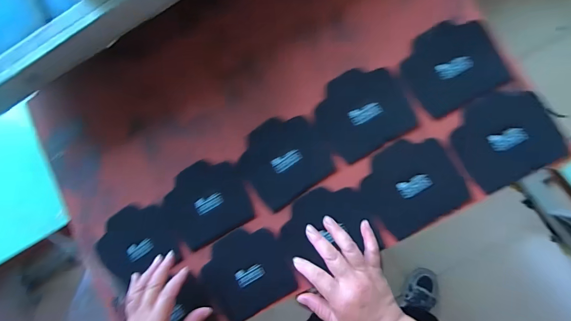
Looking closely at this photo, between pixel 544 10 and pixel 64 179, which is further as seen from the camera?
pixel 544 10

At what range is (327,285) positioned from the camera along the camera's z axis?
1.248 ft

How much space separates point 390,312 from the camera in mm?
380

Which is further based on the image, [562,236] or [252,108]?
[562,236]

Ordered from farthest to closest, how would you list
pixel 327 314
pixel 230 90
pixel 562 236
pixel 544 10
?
pixel 544 10, pixel 562 236, pixel 230 90, pixel 327 314

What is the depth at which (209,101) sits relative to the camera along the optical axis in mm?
539

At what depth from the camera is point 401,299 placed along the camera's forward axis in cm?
119.8

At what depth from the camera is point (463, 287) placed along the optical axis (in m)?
1.272

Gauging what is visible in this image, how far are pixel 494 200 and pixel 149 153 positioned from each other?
122.9 centimetres

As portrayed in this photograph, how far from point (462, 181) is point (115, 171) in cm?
55.3

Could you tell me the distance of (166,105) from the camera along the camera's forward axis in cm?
55.4

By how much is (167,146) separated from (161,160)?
0.025 metres

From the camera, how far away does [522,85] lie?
451 millimetres

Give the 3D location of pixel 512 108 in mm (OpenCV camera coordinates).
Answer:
(305, -70, 447)

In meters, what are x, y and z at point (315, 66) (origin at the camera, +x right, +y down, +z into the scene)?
(0.046, -0.143, 0.505)

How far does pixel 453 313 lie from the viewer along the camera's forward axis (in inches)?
49.22

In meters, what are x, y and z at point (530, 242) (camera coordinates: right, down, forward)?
(0.891, 0.297, 1.209)

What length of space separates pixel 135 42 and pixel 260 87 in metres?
0.242

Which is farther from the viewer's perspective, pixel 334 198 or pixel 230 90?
pixel 230 90

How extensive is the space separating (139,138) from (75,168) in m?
0.138

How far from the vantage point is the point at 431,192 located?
1.506ft

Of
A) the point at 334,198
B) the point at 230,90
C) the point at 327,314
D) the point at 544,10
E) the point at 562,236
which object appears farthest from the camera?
the point at 544,10

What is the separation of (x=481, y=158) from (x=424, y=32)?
0.642 feet
